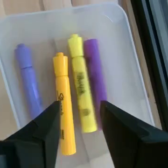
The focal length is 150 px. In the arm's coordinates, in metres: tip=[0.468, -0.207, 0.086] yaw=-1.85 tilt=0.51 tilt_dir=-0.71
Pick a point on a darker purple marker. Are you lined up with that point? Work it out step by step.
Darker purple marker: at (92, 66)
Going straight down, the gripper lands at: (60, 104)
Offset right in the image ~ 0.040 m
Offset up in the image ~ 0.051 m
Image right, in the arm's axes = (cos(yaw), sin(yaw)) = (cos(-1.85), sin(-1.85)) = (-0.276, -0.961)
Image up, in the arm's axes = (-sin(yaw), cos(yaw)) = (0.961, -0.276)
Move = offset right * image right + offset up * image up = 0.040 * (-0.276, -0.961) + 0.051 * (0.961, -0.276) = (0.038, -0.053) m
Goal = tip + move = (0.468, -0.207) + (0.038, -0.053) = (0.506, -0.260) m
Length of the move = sqrt(0.038**2 + (-0.053)**2) = 0.065 m
Lined up (within 0.02 m)? 0.065 >= 0.02, so no
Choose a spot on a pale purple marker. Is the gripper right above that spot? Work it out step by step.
Pale purple marker: at (26, 79)
Going straight down, the gripper lands at: (60, 104)
Offset right in the image ~ -0.043 m
Offset up in the image ~ 0.030 m
Image right, in the arm's axes = (cos(yaw), sin(yaw)) = (cos(-1.85), sin(-1.85)) = (-0.276, -0.961)
Image up, in the arm's axes = (-sin(yaw), cos(yaw)) = (0.961, -0.276)
Move = offset right * image right + offset up * image up = -0.043 * (-0.276, -0.961) + 0.030 * (0.961, -0.276) = (0.041, 0.033) m
Goal = tip + move = (0.468, -0.207) + (0.041, 0.033) = (0.509, -0.174) m
Length of the move = sqrt(0.041**2 + 0.033**2) = 0.053 m
Lined up (within 0.02 m)? 0.053 >= 0.02, so no
